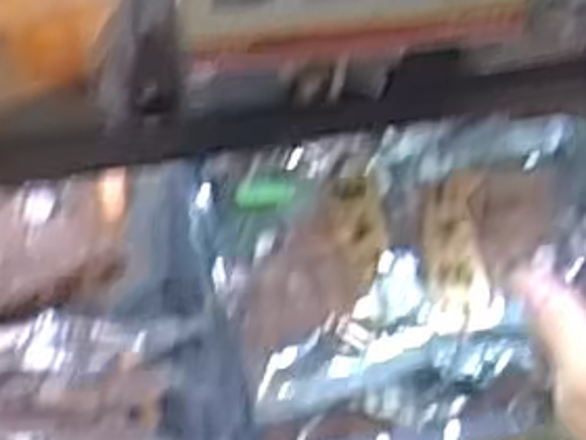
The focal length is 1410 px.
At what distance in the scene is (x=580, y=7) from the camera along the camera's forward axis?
39.0 cm

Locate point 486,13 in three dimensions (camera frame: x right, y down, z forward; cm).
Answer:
(5.2, -5.6, 37.8)

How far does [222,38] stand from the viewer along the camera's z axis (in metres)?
0.358

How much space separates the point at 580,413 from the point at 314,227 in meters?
0.151

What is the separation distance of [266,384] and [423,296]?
67 mm

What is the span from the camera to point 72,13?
352mm

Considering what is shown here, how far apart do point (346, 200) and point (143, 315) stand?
9.5 cm

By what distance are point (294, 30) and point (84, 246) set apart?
18.3cm

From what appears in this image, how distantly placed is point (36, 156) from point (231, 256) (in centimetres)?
19.0

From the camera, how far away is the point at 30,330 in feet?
1.714

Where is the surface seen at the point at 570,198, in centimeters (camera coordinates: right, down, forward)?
(11.8, -0.9, 59.3)

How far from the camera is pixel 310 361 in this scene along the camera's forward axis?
528mm

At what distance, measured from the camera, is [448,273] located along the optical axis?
0.551 meters

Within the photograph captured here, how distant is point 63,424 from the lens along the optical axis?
1.762 feet

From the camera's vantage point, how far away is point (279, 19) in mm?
360

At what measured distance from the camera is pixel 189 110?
1.284 ft

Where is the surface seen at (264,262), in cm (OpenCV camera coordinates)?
(-1.1, 1.7, 55.8)

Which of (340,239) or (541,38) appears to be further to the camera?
(340,239)

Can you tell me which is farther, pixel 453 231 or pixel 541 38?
pixel 453 231

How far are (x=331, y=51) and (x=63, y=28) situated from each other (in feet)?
0.234

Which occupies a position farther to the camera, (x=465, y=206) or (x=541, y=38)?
(x=465, y=206)
